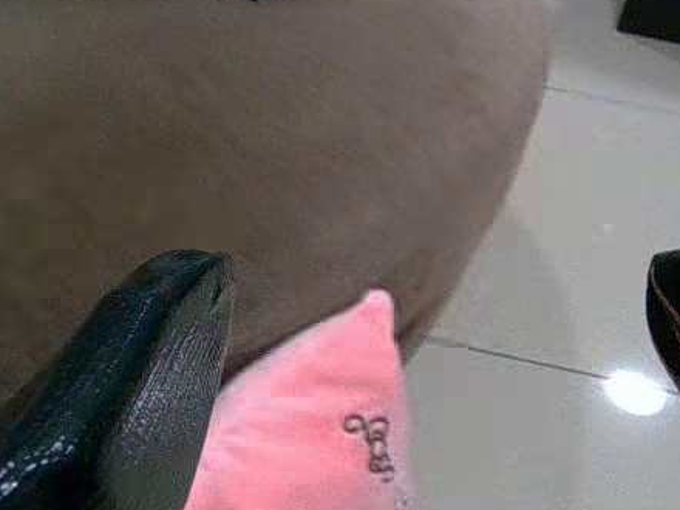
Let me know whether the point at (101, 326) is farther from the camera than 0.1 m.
no

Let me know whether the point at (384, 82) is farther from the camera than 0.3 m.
yes

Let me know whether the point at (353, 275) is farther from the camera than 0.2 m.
yes

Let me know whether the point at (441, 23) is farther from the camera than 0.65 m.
no

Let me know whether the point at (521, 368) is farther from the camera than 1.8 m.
no

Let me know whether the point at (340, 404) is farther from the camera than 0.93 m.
no

